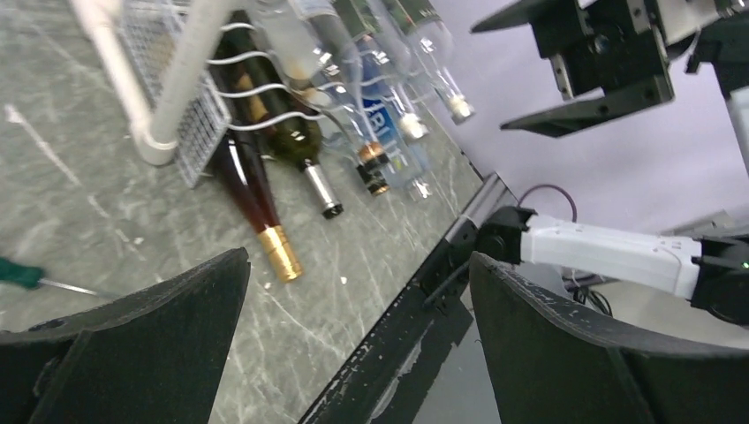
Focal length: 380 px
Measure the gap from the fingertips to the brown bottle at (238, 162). 0.312m.
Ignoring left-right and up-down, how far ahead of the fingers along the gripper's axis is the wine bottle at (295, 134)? 0.298m.
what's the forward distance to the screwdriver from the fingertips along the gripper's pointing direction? 0.074m.
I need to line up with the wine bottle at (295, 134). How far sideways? Left 0.095m.
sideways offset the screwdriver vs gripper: Left 0.283m.
